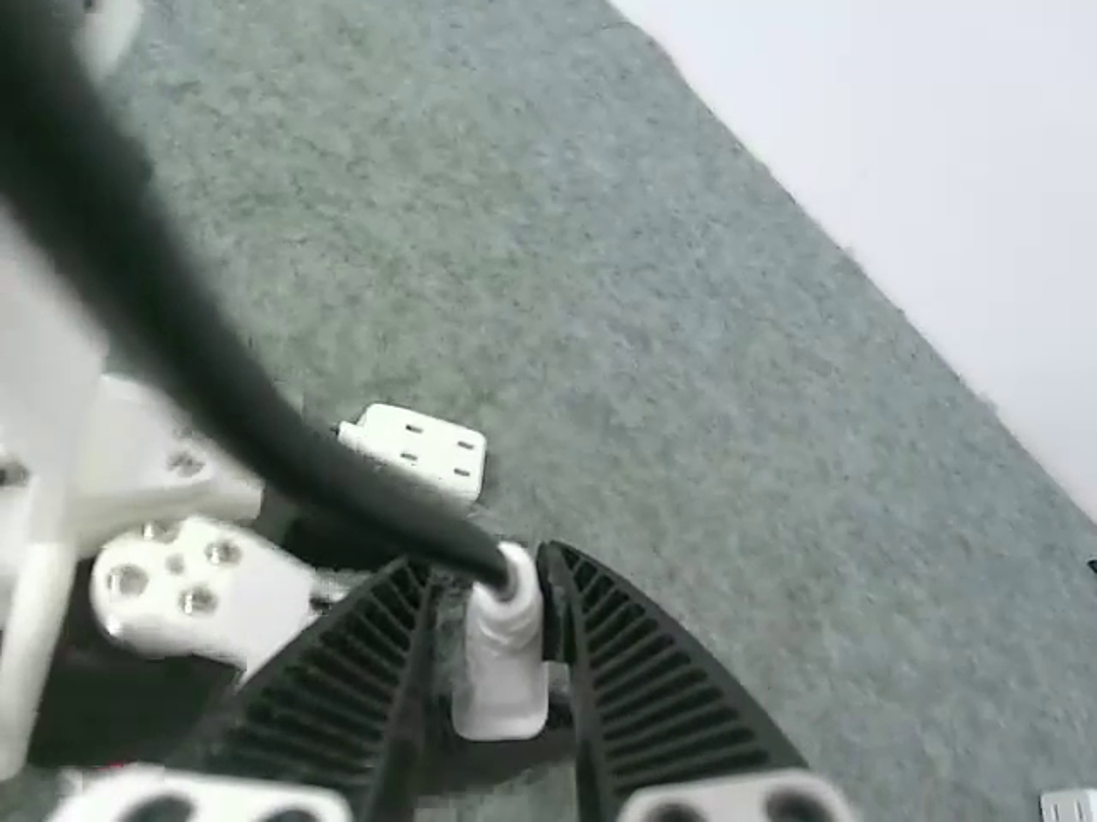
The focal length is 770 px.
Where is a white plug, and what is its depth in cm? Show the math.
Position in the image: (501, 660)
Opposite edges: (463, 640), (542, 643)
Size in the image = √((542 - 463)² + (643 - 640)²) = 79 px
Actual size ≈ 1.2 cm
Depth = focal length · actual size / size in the image = 770 · 1.2 / 79 = 11.7 cm
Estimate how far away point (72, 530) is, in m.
0.125
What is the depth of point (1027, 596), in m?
0.393
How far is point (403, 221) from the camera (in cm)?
36.4
